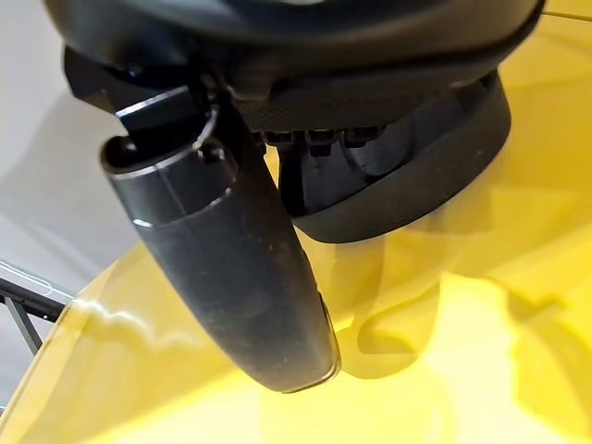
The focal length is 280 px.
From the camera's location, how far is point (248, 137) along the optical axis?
6.0 centimetres

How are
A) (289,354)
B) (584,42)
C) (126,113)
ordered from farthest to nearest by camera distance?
1. (584,42)
2. (289,354)
3. (126,113)

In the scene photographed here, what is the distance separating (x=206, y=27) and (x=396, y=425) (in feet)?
0.51

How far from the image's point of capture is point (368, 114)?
0.06m

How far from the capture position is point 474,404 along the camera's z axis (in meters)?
0.11

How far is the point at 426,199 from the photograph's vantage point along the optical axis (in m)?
0.17

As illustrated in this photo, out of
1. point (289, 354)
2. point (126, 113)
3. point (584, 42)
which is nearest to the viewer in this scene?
point (126, 113)

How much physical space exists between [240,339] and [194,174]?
4.8 cm

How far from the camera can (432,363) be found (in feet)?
0.43

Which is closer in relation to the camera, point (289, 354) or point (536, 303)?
point (289, 354)

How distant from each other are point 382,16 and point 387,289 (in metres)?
0.14

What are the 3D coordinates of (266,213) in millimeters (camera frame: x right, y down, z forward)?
(-7, -4, 64)

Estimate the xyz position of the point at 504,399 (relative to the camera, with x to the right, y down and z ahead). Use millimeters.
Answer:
(81, 66, 108)

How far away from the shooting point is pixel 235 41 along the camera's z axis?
0.137 feet

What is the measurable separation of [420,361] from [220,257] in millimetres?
120

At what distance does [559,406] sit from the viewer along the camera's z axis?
0.317 feet

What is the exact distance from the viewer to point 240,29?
4.0 cm

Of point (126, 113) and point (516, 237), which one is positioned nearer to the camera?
point (126, 113)

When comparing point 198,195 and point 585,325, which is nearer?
point 198,195

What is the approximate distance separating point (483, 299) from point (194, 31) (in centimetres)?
15.2

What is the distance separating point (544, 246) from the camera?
0.13 meters

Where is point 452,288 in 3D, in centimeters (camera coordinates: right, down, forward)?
(8.1, 3.0, 14.4)

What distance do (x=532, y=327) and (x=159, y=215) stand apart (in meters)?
0.14
